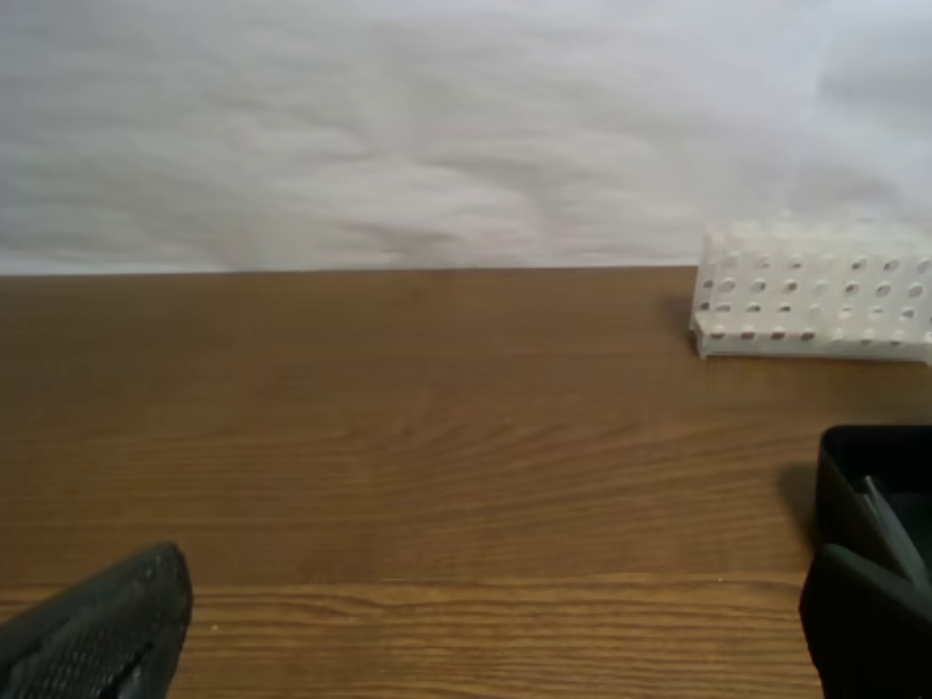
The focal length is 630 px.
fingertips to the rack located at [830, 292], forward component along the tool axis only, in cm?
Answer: 36 centimeters
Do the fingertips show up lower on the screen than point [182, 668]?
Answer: no
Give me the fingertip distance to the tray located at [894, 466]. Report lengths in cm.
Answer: 33 centimeters
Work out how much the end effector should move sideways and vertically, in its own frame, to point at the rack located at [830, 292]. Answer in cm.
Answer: 23 centimeters right / 9 centimeters down
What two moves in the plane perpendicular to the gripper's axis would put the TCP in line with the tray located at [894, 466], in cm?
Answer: 21 centimeters right / 13 centimeters down
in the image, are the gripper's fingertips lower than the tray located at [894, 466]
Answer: yes
